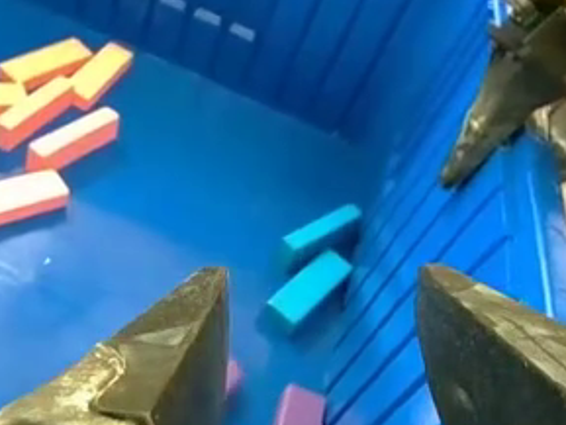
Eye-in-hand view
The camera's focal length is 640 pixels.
So which is further, the spot at pixel x=496, y=390 or the spot at pixel x=406, y=279? The spot at pixel x=406, y=279.
Do you think the spot at pixel x=471, y=179 or the spot at pixel x=200, y=361 is closer to the camera? The spot at pixel x=200, y=361.
The spot at pixel x=239, y=369 or the spot at pixel x=539, y=173: which one is nearer the camera? The spot at pixel x=539, y=173.
